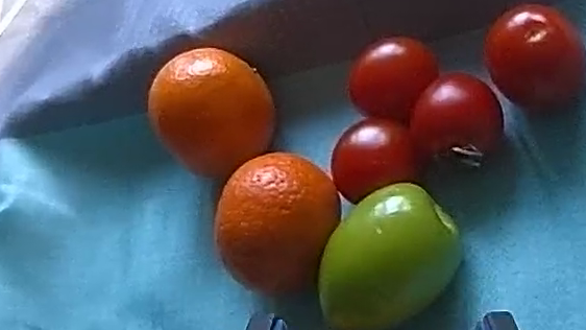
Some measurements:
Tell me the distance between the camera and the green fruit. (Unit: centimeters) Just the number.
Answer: 16.4
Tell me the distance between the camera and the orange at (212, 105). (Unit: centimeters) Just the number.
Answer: 20.4
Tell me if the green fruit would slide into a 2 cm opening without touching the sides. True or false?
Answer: false
